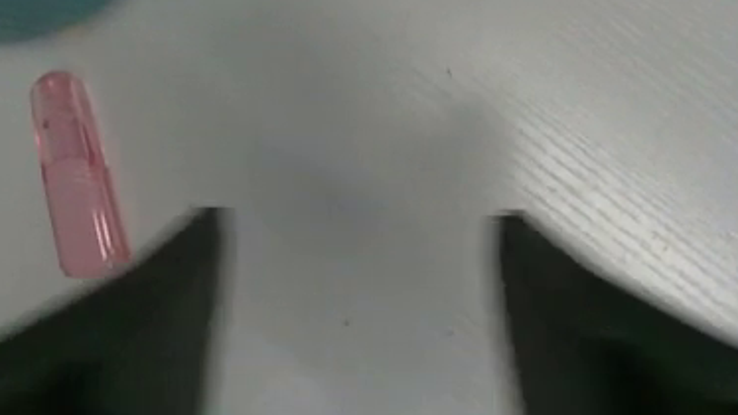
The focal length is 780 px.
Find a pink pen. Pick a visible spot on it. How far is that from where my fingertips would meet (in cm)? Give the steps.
Where the fingertips would meet: pixel (357, 227), depth ≈ 14.9 cm
Pink pen: pixel (91, 244), depth ≈ 31.2 cm
Ahead = object depth − fingertip depth = 31.2 − 14.9 = 16.3 cm
Right of the fingertips ≈ -11.0 cm
Down from the fingertips ≈ 3.1 cm
Straight-line distance = √(ahead² + right² + down²) = √(16.3² + (-11.0)² + 3.1²) = 19.9 cm
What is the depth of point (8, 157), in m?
0.33
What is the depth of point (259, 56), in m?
0.32
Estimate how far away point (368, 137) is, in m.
0.31
